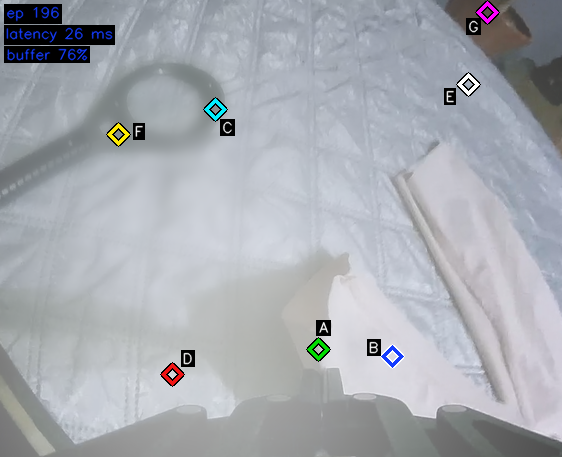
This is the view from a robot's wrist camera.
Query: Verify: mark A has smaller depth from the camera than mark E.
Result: Yes
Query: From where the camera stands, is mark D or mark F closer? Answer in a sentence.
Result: The nearer to the camera, of mark D and mark F, is mark D.
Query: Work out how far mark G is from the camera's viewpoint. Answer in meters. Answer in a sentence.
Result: From where the picture was taken, mark G is about 0.797 meters away.
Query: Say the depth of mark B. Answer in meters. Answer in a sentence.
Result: The z-distance from the camera to mark B is 0.214 meters.
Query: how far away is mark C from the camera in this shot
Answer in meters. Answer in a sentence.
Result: Looking through the camera, mark C is about 0.255 meters away.
